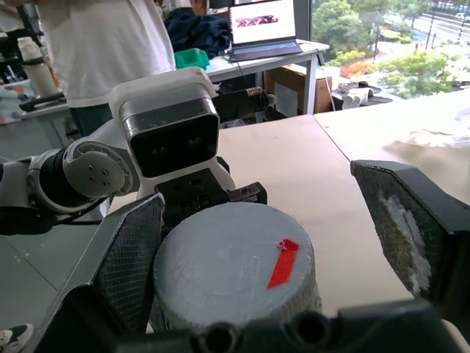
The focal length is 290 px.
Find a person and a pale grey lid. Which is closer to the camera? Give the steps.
Person: at (109, 37), depth: about 91.6 cm
Pale grey lid: at (236, 268), depth: about 8.1 cm
Comparison: 8.1 < 91.6
Closer: pale grey lid
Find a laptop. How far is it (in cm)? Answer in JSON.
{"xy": [261, 22], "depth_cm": 138.7}
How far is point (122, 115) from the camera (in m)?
0.130
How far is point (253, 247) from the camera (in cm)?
8.6
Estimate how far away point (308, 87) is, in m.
1.369
